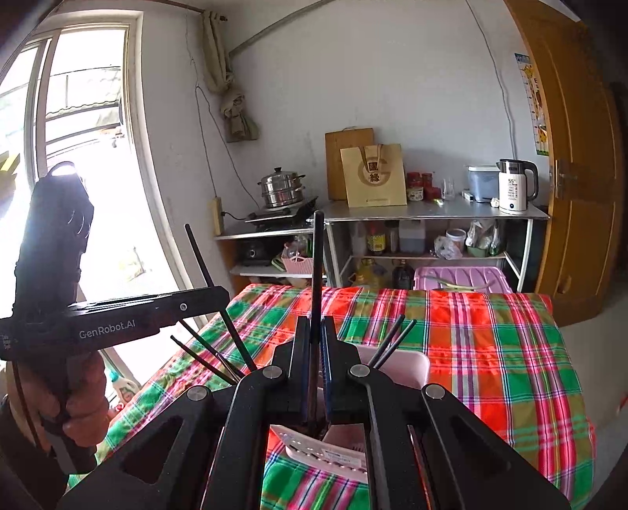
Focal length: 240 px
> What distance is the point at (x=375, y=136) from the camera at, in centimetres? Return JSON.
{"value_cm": 127.4}
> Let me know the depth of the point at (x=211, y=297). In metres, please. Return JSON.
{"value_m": 0.157}
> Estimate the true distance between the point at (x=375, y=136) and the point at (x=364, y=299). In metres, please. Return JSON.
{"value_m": 1.164}
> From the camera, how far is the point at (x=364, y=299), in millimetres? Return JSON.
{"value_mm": 514}
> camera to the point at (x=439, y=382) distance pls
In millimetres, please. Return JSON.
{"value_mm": 287}
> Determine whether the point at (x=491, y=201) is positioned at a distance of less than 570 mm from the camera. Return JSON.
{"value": false}
